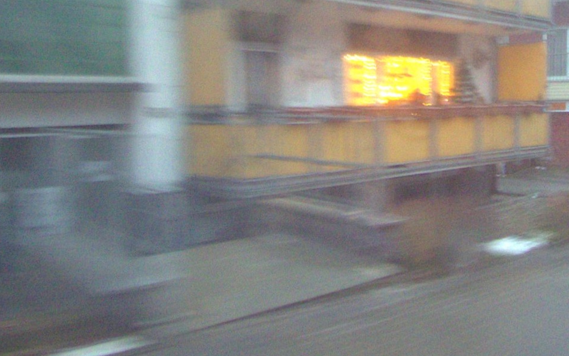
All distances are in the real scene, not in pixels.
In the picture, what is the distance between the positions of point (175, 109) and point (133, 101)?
64 centimetres

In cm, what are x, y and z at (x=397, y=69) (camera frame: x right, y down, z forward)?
(255, -234, 1319)

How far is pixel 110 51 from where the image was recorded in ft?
28.4

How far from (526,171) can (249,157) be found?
14.9 meters

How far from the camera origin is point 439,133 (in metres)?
11.0

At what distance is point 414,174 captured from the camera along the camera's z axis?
42.9 ft

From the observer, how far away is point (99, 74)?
336 inches

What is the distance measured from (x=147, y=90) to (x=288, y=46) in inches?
114

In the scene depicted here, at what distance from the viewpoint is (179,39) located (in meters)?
9.20

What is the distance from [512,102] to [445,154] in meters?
2.27

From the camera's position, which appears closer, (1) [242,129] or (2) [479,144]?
(1) [242,129]

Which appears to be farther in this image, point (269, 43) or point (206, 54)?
point (269, 43)

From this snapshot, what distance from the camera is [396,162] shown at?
33.8ft

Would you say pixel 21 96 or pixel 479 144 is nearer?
pixel 21 96

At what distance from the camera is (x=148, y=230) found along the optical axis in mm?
9147

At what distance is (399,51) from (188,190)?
5.82 meters

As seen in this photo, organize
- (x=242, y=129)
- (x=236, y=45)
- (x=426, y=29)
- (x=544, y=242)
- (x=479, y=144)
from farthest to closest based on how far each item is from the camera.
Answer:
(x=426, y=29) → (x=479, y=144) → (x=236, y=45) → (x=242, y=129) → (x=544, y=242)

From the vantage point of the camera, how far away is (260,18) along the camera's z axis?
10150 millimetres

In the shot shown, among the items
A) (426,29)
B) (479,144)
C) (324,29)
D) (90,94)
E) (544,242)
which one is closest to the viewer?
(544,242)

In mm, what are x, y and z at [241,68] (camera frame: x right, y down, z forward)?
(-752, -1865, 10390)

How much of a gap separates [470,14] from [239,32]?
4.75 m

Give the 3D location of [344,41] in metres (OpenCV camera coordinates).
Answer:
(1.17, -2.57, 11.42)

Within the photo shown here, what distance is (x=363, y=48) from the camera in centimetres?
1190
